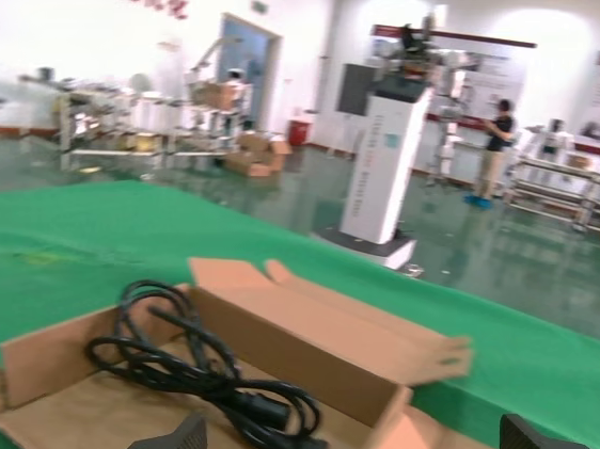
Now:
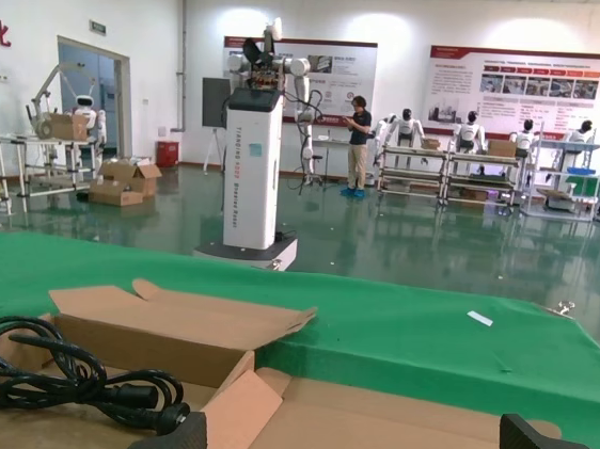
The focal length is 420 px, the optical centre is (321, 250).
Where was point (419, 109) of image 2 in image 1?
[571, 121]
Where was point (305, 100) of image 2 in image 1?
[453, 96]
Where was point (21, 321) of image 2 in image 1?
[161, 288]
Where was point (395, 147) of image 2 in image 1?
[535, 160]
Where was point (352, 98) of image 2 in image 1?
[497, 101]
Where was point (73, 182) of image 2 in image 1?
[212, 148]
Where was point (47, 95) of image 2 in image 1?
[206, 65]
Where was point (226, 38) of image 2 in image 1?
[376, 27]
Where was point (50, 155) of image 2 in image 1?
[198, 120]
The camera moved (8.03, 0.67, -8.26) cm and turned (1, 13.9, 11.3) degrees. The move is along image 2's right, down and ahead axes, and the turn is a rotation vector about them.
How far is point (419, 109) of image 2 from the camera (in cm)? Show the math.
In image 1: (571, 121)
Lens distortion: small
Corrected for the turn = (571, 121) rotated by (-1, -13.9, -11.3) degrees = (423, 109)
Disparity in x = 423 - 419 = 4 px, too small to triangulate
Depth by eye ≈ 632.7 cm
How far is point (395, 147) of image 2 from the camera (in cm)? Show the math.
In image 1: (535, 160)
Lens distortion: small
Corrected for the turn = (535, 160) rotated by (-1, -13.9, -11.3) degrees = (400, 147)
Disparity in x = 400 - 395 = 5 px, too small to triangulate
Depth by eye ≈ 598.5 cm
